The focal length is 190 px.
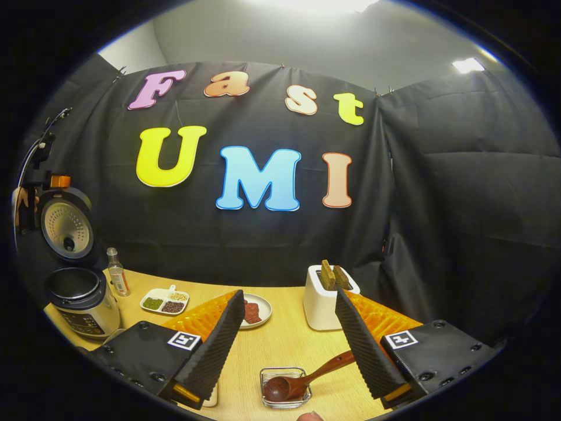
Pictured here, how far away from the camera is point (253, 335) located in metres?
0.397

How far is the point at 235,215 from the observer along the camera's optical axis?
80.2 centimetres

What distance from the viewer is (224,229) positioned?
79.3cm

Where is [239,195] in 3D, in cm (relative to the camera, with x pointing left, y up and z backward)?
(17.7, 7.3, -80.6)

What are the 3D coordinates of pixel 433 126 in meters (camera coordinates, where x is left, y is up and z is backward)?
(-0.798, 0.519, -0.649)

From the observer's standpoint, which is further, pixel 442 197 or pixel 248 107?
pixel 248 107

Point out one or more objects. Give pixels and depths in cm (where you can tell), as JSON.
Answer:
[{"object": "small clear square dish", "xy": [274, 404]}, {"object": "plate", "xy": [267, 313], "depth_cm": 50.2}, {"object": "small bottle", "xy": [117, 273]}, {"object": "rice cooker", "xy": [85, 304]}, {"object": "white box-shaped holder", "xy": [321, 304], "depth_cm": 40.5}, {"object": "wooden table", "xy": [289, 345], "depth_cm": 36.3}]

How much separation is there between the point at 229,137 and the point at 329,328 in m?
0.922

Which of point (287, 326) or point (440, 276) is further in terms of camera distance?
point (440, 276)

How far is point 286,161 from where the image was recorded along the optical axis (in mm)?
846

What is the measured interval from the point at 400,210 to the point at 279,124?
0.836 meters

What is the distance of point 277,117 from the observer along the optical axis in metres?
0.851

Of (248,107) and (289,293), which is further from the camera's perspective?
(248,107)

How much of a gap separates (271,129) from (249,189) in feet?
1.174

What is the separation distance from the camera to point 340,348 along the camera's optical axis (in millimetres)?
329

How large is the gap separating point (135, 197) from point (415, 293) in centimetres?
143.5

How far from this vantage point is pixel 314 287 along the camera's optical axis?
0.453 metres

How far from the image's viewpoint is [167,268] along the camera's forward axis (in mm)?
732
